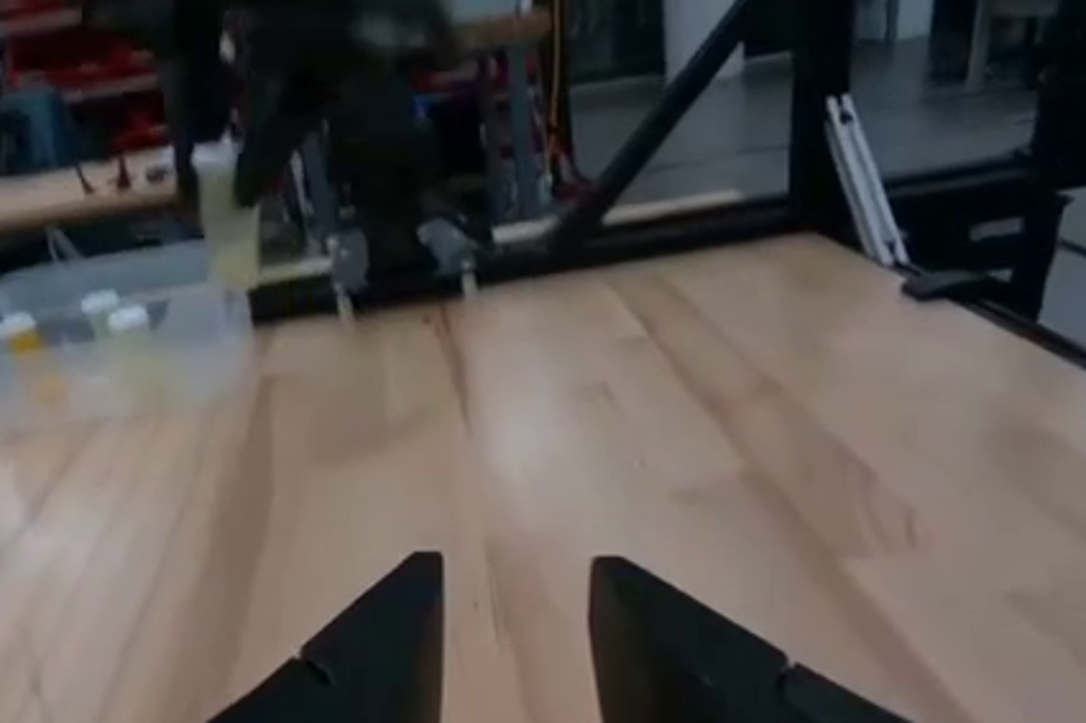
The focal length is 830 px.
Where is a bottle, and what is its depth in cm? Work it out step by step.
Pixel: (226, 218)
Edge pixels: (214, 143), (243, 288)
Size in the image = √((243 - 214)² + (288 - 143)²) = 148 px
Physical size ≈ 6.8 cm
Distance from the camera = focal length × physical size / size in the image = 830 × 6.8 / 148 = 38.1 cm
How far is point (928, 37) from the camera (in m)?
4.843
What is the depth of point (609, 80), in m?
4.607
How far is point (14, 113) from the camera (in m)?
2.794
